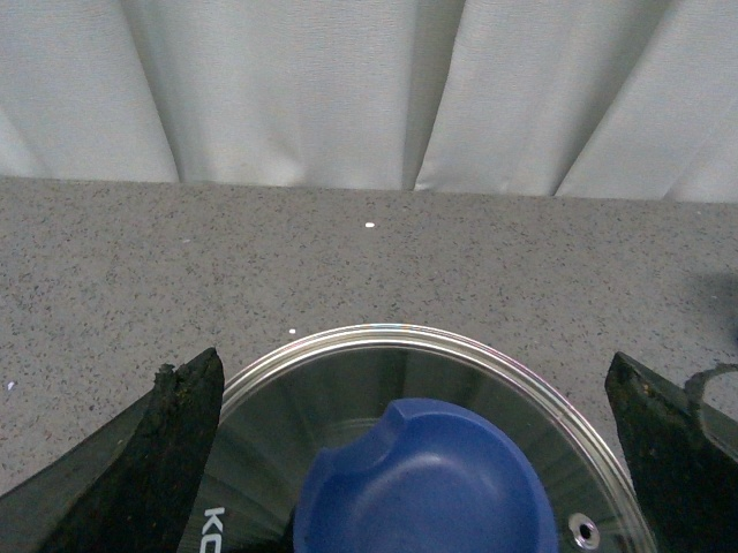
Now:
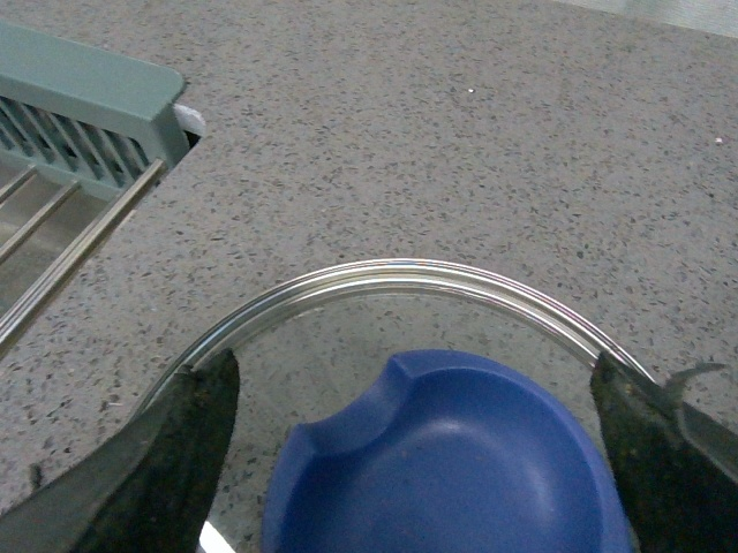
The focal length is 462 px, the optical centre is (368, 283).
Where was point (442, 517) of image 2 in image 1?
moved
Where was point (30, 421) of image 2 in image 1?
out of view
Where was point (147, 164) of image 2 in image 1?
out of view
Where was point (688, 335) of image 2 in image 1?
hidden
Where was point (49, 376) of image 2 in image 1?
out of view
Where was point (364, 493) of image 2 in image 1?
moved
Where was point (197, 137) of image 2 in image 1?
out of view
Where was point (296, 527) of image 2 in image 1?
on the gripper
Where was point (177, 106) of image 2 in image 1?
out of view
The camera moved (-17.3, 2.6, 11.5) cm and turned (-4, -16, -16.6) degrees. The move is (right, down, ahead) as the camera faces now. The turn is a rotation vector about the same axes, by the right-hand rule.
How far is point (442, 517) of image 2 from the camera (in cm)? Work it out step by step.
In image 1: it moved, so can't triangulate
Depth by eye ≈ 7.9 cm
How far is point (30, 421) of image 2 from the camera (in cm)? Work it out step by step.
In image 1: out of view, so can't triangulate
Depth by eye ≈ 13.3 cm
